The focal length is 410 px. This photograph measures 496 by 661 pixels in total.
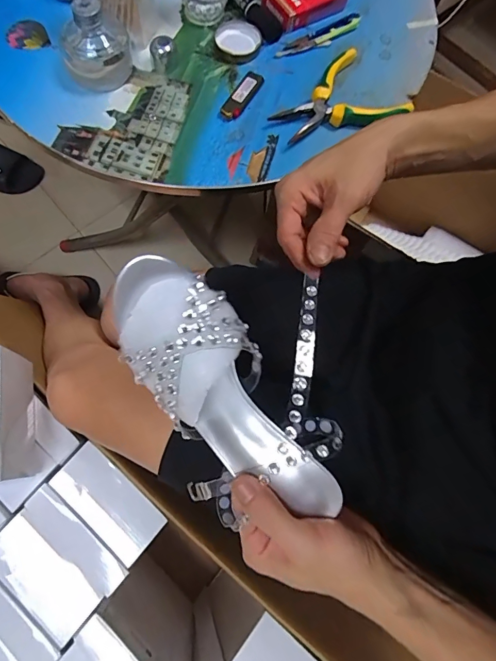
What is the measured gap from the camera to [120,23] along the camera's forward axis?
41.6 cm

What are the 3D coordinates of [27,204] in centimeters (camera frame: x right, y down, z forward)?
(-52.9, -30.4, 89.1)

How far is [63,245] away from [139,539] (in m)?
0.634

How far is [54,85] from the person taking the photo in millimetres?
413

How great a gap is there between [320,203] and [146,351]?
190mm

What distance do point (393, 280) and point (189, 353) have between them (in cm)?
29.4

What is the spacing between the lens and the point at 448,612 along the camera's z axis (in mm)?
298

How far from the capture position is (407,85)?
48.5 cm

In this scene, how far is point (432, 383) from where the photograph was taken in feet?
1.224

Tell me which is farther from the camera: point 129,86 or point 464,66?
point 464,66

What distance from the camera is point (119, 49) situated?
0.394 metres

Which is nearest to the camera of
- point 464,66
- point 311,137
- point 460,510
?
point 460,510

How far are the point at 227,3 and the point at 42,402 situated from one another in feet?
1.774

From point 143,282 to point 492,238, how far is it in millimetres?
852

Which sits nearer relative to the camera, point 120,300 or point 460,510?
point 120,300

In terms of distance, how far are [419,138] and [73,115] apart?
34.3cm

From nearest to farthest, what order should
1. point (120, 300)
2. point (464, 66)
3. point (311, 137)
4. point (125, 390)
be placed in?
point (120, 300), point (125, 390), point (311, 137), point (464, 66)

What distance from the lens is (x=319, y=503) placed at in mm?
296

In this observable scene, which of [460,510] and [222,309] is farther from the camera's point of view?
[460,510]

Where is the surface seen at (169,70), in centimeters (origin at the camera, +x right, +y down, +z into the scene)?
(-9.2, -30.0, 44.1)

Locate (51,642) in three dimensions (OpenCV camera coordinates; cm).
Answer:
(-21.4, 33.3, 43.3)

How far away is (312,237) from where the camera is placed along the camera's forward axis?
331 millimetres

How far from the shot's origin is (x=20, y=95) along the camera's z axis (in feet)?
1.304
